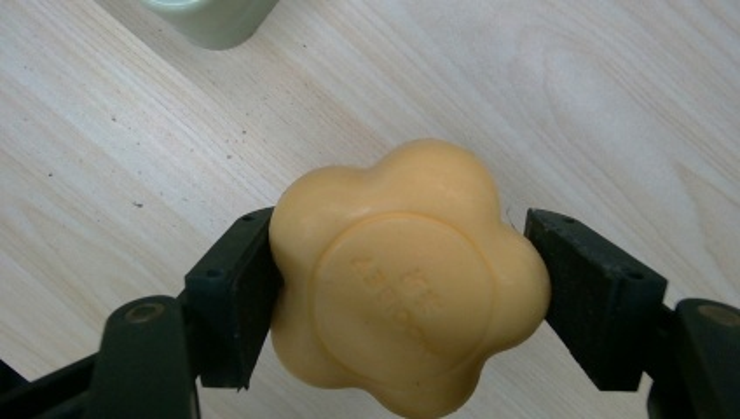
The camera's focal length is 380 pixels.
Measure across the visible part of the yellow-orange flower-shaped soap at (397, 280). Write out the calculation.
Actual span ≈ 5.6 cm
Edge pixels: (286, 282), (549, 278)
Span in the image = √((549 − 286)² + (282 − 278)²) = 263 px
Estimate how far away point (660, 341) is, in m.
0.066
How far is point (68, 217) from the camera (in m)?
0.166
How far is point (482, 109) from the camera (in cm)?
15.3
